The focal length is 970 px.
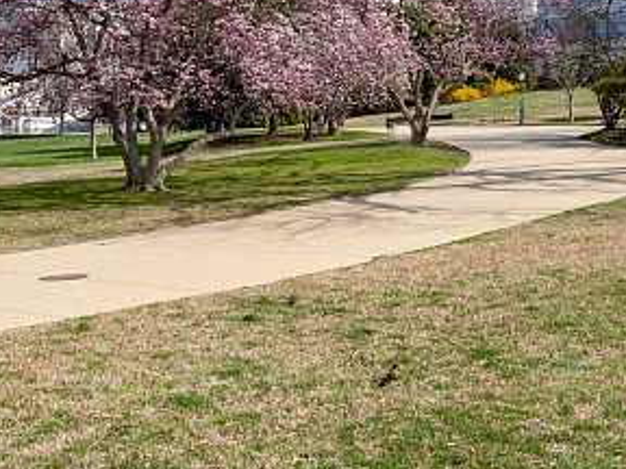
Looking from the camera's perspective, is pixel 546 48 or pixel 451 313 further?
pixel 546 48

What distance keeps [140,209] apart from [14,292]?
7.46 metres

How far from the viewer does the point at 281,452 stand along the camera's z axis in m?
5.08

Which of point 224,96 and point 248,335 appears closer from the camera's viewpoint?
point 248,335

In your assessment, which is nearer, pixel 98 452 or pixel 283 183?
pixel 98 452

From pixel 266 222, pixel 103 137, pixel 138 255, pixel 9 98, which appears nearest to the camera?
pixel 138 255

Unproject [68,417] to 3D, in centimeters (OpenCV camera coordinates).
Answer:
(-138, 101, 571)

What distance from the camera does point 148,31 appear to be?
1805 centimetres

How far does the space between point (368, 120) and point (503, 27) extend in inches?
720

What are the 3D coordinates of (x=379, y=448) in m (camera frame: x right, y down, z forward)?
(0.34, 1.06, 5.10)

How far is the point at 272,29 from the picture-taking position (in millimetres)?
18676

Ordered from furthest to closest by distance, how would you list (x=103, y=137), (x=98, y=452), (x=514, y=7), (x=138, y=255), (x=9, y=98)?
1. (x=103, y=137)
2. (x=514, y=7)
3. (x=9, y=98)
4. (x=138, y=255)
5. (x=98, y=452)

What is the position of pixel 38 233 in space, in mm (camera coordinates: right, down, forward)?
(-4102, -57, 14698)

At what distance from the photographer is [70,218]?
54.3ft

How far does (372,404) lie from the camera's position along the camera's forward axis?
5.77 meters

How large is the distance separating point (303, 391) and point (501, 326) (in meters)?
2.04

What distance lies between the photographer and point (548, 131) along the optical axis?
3845 cm

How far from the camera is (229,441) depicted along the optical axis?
5231mm

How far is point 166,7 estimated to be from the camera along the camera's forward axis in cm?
1835

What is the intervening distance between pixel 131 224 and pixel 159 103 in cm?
367

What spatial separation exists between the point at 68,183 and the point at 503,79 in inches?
1901

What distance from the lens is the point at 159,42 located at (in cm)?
1849

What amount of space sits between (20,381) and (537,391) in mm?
3271
